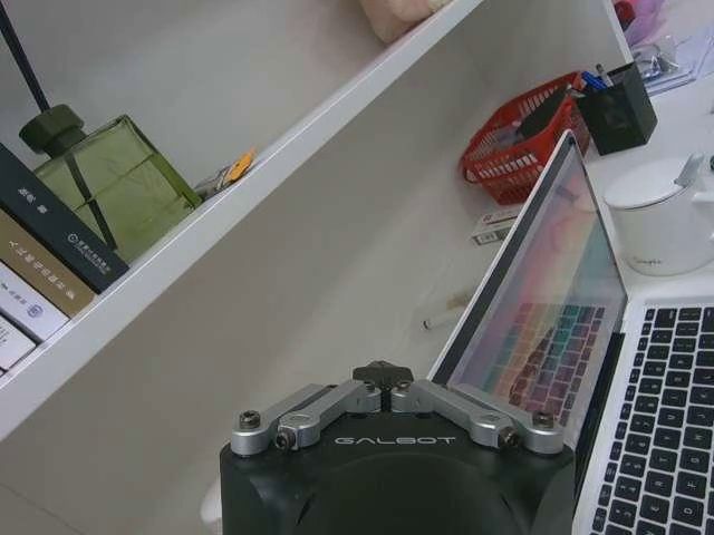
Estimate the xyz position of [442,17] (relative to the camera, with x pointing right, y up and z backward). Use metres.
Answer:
(0.084, 0.254, -0.432)

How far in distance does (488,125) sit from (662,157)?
32.7 cm

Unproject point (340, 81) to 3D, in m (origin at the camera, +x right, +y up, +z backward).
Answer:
(-0.026, 0.286, -0.654)

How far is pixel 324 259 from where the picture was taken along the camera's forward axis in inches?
23.78

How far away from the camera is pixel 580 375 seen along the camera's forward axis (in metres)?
0.361

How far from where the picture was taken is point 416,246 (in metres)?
0.724

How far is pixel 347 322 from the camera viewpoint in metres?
0.618

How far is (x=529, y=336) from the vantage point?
30.2cm

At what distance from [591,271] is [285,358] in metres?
0.359

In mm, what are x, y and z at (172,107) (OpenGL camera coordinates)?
(-211, 188, -496)

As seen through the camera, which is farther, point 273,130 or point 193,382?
point 273,130

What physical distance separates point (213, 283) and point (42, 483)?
240mm

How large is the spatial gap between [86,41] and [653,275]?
0.646 meters

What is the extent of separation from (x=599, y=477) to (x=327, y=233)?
0.417 meters

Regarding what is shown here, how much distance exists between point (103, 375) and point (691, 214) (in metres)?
0.594

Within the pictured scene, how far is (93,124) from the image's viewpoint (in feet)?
1.452

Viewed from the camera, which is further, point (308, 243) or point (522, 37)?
point (522, 37)

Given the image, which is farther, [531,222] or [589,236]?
[589,236]

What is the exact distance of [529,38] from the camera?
0.796 meters

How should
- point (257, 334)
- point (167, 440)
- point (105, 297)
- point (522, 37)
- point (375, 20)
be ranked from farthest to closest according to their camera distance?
point (522, 37) → point (375, 20) → point (257, 334) → point (167, 440) → point (105, 297)

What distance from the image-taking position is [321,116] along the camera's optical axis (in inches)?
12.91

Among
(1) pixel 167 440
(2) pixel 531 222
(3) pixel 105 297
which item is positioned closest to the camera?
(3) pixel 105 297

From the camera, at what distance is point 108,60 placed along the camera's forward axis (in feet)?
1.503
